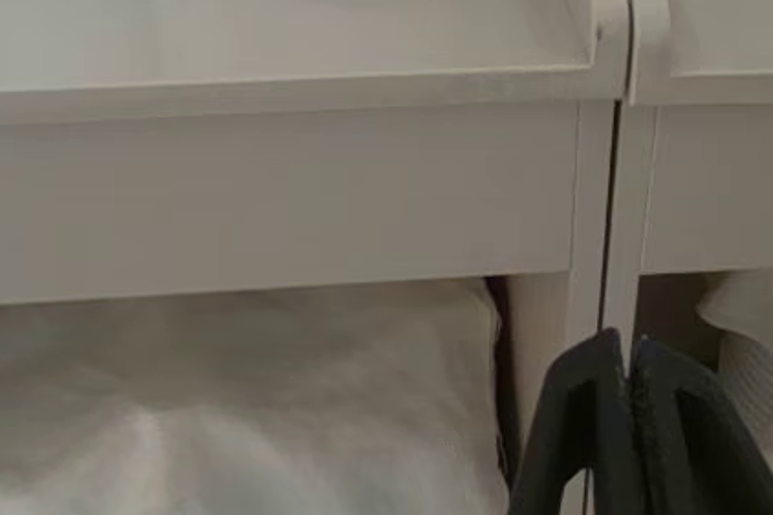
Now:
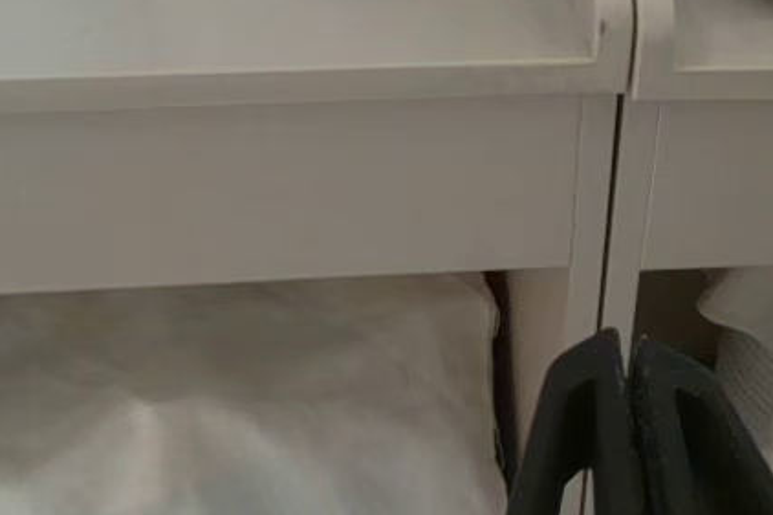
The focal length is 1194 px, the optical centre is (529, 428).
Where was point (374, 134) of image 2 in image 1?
[373, 142]
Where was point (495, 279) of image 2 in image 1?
[496, 284]
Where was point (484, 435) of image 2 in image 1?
[486, 441]
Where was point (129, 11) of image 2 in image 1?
[129, 22]
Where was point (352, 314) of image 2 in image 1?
[354, 321]
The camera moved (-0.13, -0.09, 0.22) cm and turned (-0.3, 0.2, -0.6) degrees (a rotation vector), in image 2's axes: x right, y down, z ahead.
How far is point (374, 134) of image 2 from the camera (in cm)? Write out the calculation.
Same point in image 1: (373, 142)
Lens distortion: small
Without the rotation = (373, 142) rotated by (0.3, -0.2, 0.6) degrees = (372, 134)
Parallax in x = 372 − 374 = -2 px, too small to triangulate
Estimated depth ≈ 48.6 cm
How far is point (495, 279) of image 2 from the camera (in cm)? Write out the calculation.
Same point in image 1: (496, 284)
Lens distortion: small
Without the rotation = (496, 284) rotated by (0.3, -0.2, 0.6) degrees = (493, 277)
Parallax in x = 493 − 495 = -2 px, too small to triangulate
Estimated depth ≈ 82.7 cm
